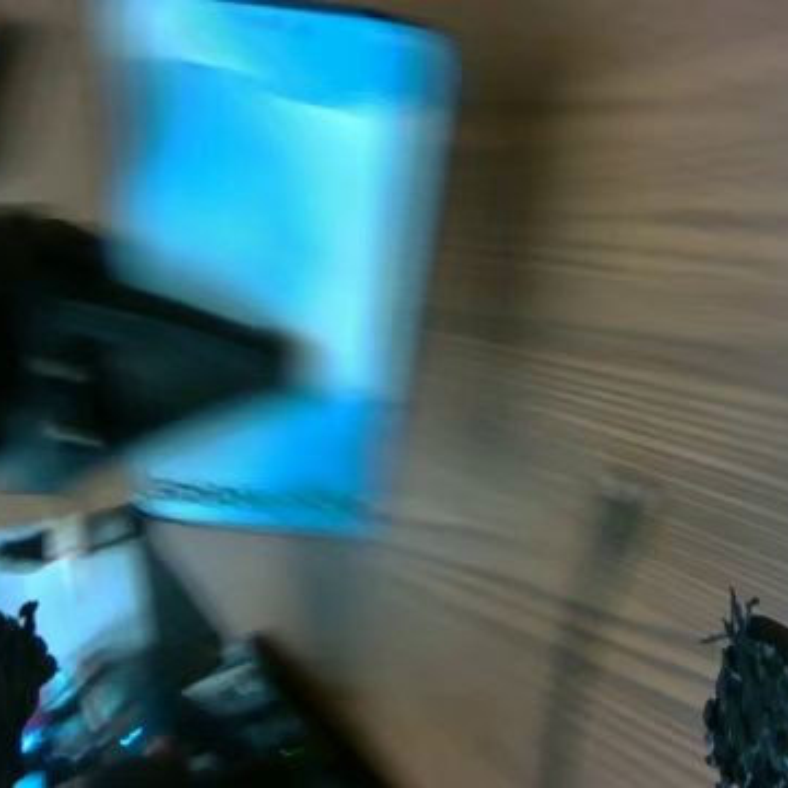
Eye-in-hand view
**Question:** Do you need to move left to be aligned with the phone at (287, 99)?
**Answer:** yes

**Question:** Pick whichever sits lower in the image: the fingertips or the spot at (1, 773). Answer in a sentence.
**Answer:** The spot at (1, 773) is lower in the image.

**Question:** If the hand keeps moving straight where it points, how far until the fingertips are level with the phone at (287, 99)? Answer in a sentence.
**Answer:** The forward distance from the fingertips along the gripper's pointing direction to the phone at (287, 99) is 0.117 meters.

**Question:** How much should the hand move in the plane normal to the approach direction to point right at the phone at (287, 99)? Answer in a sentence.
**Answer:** In the end effector's frame, pointing the fingers straight at the phone at (287, 99) calls for a shift of 0.025 meters to the left and 0.064 meters up.

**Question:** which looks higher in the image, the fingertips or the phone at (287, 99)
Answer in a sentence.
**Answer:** In the image, the phone at (287, 99) appears higher than the fingertips.

